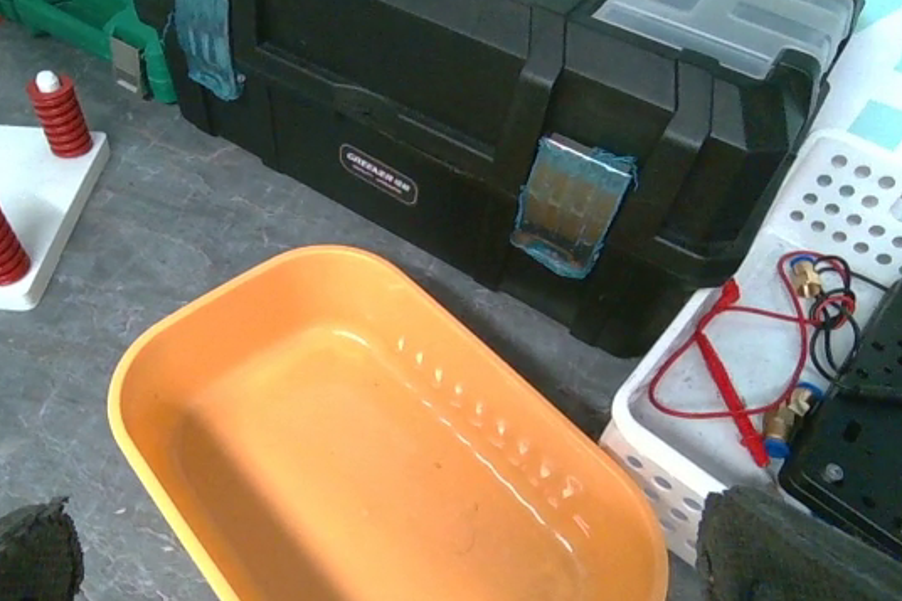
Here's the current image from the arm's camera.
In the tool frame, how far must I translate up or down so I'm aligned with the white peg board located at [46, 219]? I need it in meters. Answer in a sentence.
The gripper's vertical error to the white peg board located at [46, 219], expressed in its own frame, is 0.070 m down.
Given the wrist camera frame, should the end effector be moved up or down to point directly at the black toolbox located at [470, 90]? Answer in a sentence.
In the wrist camera image, pointing straight at the black toolbox requires the gripper to move up.
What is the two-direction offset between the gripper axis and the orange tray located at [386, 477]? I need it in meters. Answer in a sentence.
Aligning the claw with the orange tray located at [386, 477] in the tool frame takes 0.007 m right and 0.162 m down.
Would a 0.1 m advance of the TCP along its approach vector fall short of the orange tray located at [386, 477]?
Yes.
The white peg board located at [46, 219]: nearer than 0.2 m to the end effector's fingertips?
No.
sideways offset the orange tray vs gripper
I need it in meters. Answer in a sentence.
Taken left-right from the claw, the orange tray is located 0.007 m right.
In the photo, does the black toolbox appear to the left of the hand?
No.
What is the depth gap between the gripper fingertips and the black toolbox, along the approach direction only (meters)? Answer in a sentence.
The approach depth from the fingertips to the black toolbox is about 0.269 m.
